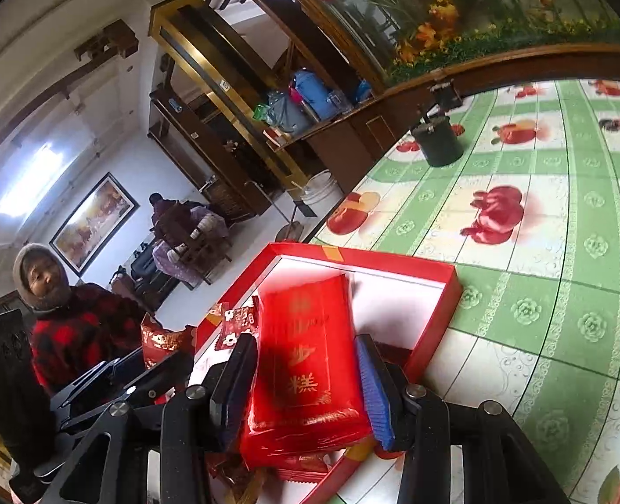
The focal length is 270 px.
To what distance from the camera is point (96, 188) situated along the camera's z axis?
3512mm

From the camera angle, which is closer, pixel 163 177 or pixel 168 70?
pixel 168 70

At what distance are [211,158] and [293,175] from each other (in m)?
1.803

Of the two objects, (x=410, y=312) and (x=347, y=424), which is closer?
(x=347, y=424)

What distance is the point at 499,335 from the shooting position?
0.136 metres

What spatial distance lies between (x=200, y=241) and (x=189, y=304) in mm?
750

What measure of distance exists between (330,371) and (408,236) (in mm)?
199

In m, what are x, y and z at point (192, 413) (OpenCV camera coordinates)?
(-0.035, 0.048, 0.065)

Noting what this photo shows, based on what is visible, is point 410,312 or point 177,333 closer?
point 177,333

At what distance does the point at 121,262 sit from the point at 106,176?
1.545 m

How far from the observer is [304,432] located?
92 mm

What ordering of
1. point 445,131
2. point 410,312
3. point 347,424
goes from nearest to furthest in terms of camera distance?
point 347,424
point 410,312
point 445,131

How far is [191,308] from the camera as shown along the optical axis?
276.6cm

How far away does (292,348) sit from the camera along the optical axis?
0.116m

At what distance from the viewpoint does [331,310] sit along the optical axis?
0.127m

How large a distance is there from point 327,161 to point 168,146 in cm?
367.8

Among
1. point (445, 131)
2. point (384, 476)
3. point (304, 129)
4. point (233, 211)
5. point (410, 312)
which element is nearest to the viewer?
point (384, 476)

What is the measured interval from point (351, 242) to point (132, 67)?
145.86 inches

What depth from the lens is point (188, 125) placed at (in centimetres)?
314.1

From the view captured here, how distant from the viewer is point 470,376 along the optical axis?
0.429ft

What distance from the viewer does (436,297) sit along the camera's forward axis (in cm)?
18.5

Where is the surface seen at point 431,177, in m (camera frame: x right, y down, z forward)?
(0.160, -0.100, 0.323)

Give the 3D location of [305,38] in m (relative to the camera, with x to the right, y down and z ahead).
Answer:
(-0.015, -1.245, 1.209)
